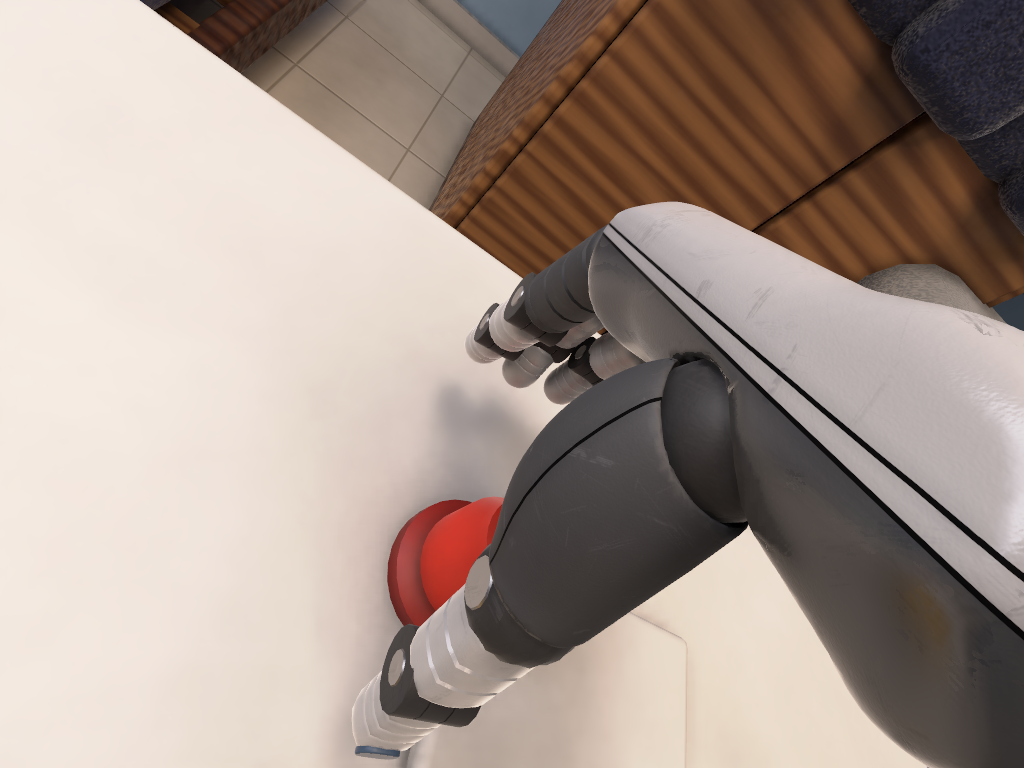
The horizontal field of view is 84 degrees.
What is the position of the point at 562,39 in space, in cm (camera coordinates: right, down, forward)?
(9.3, -63.5, 104.3)

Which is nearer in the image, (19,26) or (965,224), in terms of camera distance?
(19,26)

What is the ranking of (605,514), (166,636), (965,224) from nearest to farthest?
(605,514)
(166,636)
(965,224)

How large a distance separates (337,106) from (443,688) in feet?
5.17

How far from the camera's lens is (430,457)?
30.7cm

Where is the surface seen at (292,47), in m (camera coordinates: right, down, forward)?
(-0.558, -0.855, 1.439)

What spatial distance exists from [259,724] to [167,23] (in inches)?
14.54

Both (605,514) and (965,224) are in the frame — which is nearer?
(605,514)

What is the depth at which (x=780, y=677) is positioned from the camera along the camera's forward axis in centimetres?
40.1

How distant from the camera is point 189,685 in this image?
0.674ft

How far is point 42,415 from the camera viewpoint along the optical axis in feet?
0.70

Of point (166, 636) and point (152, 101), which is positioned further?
point (152, 101)

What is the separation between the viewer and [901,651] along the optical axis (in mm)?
70

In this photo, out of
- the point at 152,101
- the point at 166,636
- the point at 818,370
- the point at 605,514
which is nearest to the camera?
the point at 818,370

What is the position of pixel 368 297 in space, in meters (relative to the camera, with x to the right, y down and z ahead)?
(-0.083, -0.050, 0.328)

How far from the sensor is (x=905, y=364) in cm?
7.7

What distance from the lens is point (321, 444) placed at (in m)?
0.27

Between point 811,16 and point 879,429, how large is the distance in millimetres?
871

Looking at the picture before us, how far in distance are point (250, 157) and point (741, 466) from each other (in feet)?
1.07

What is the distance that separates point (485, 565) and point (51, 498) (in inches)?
6.83

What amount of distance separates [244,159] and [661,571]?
319 mm

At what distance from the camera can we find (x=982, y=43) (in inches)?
25.24

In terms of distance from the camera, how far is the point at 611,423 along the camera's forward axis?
0.11m
